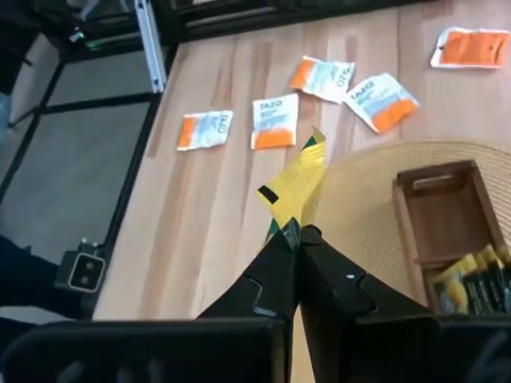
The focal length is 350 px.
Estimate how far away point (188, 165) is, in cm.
50.1
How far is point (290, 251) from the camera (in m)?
0.088
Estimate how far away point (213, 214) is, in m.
0.453
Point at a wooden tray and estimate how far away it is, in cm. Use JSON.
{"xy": [447, 223], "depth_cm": 34.7}
